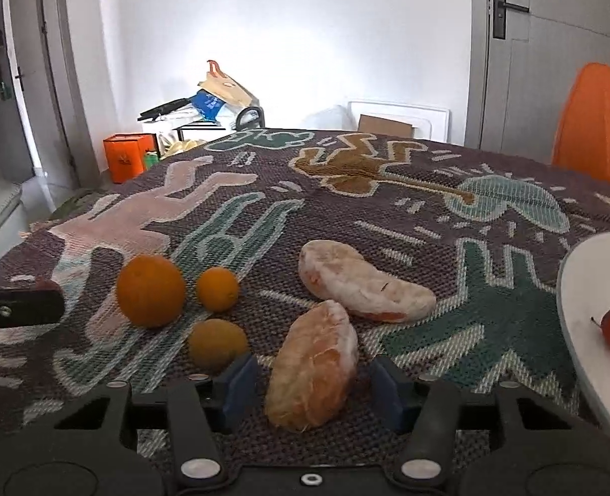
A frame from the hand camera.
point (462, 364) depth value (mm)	161
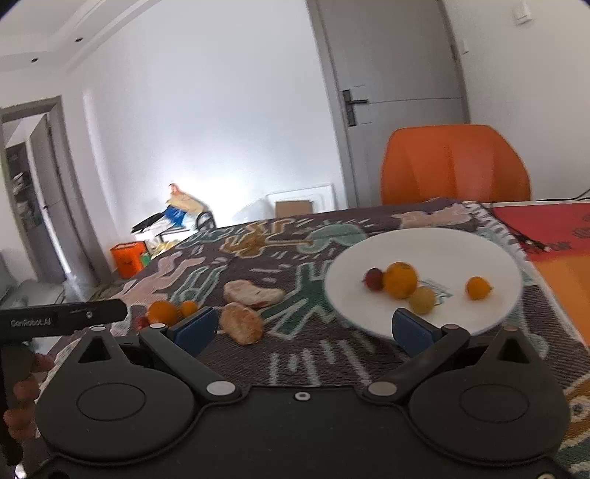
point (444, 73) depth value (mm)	1294
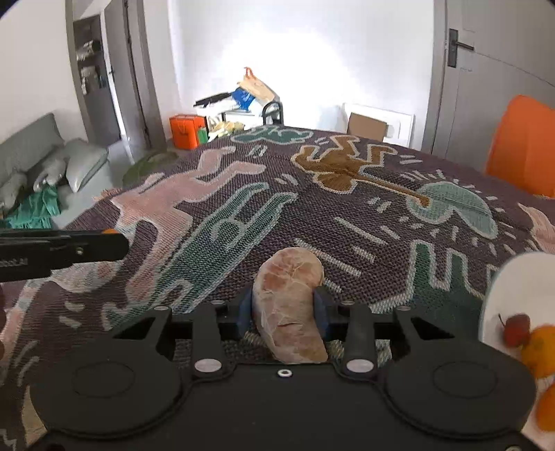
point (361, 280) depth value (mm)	184
